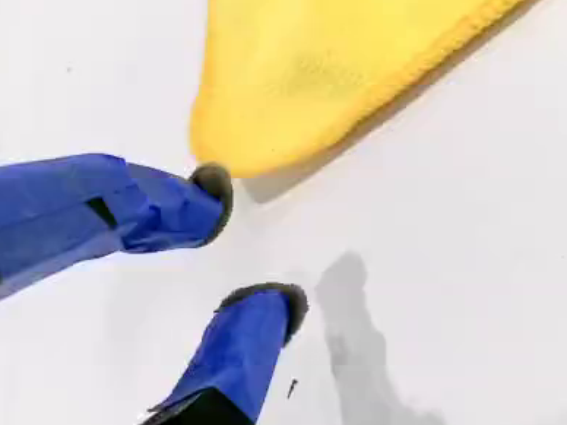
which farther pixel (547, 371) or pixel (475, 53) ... Pixel (475, 53).
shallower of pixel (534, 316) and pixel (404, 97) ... Pixel (534, 316).
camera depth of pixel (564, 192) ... 127 mm.
